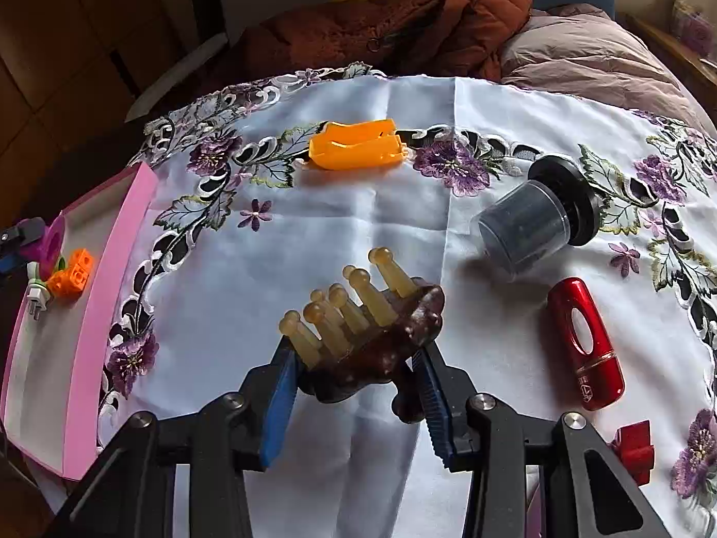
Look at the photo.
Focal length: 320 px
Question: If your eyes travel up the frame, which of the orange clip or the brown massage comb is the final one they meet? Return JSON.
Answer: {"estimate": "the orange clip"}

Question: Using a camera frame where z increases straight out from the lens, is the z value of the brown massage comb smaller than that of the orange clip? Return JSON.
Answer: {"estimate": "yes"}

